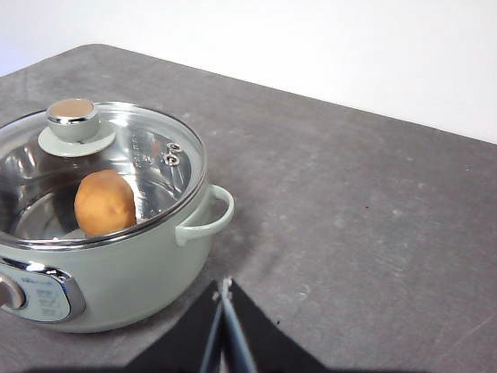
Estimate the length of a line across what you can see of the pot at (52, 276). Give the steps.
True size ≈ 21.0 cm
Edge pixels: (52, 109), (136, 319)
Apparent size = √((136 − 52)² + (319 − 109)²) = 226 px
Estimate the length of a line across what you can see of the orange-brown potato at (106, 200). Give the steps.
True size ≈ 6.0 cm
Edge pixels: (75, 209), (133, 194)
Apparent size = √((133 − 75)² + (209 − 194)²) = 60 px
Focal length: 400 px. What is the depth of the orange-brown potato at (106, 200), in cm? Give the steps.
Depth = focal length × true size ÷ apparent size = 400 × 6.0 ÷ 60 = 40.0 cm
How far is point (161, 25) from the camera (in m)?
0.925
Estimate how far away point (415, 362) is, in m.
0.393
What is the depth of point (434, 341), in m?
0.411
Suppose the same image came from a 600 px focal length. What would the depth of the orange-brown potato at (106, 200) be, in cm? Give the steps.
Depth = focal length × true size ÷ apparent size = 600 × 6.0 ÷ 60 = 60.0 cm
